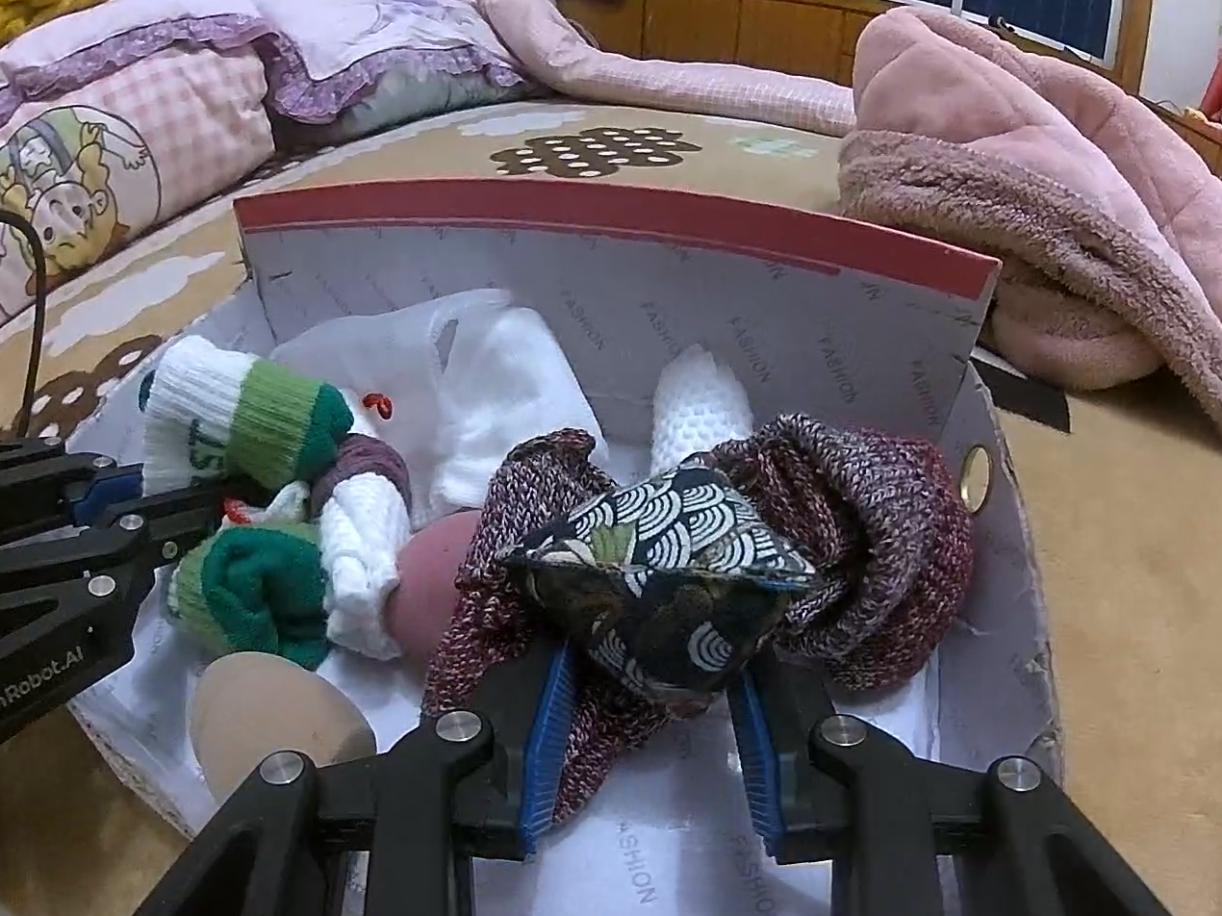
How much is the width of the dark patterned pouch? 1.4 inches
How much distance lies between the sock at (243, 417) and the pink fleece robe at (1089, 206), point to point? 13.7 inches
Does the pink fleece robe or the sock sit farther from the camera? the pink fleece robe
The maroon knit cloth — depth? 4.2 inches
